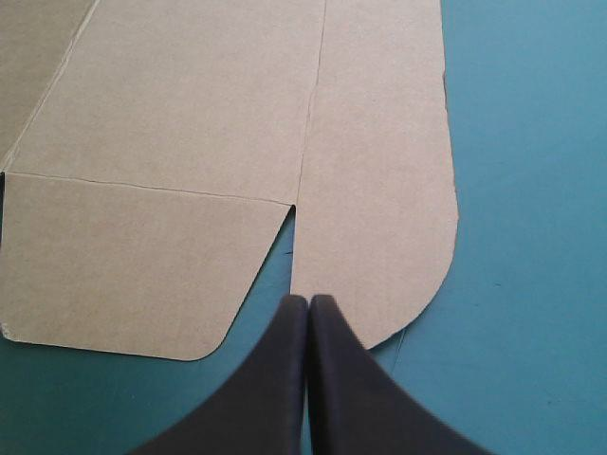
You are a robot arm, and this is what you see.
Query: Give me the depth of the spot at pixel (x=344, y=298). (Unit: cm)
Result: 25.1 cm
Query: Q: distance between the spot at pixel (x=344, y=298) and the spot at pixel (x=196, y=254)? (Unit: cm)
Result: 8.5 cm
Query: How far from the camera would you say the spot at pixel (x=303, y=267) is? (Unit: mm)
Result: 260 mm
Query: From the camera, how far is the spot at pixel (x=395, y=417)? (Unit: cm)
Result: 6.9 cm
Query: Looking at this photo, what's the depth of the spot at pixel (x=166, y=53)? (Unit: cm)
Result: 34.1 cm
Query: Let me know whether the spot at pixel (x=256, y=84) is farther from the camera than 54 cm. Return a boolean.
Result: false
